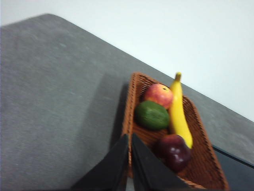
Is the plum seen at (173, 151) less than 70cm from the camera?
yep
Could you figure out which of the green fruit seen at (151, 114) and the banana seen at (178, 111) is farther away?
the banana
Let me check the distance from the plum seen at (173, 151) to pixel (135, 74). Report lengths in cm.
approx. 22.3cm
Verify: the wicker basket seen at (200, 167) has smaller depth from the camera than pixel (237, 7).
yep
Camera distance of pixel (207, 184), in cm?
approx. 31.0cm
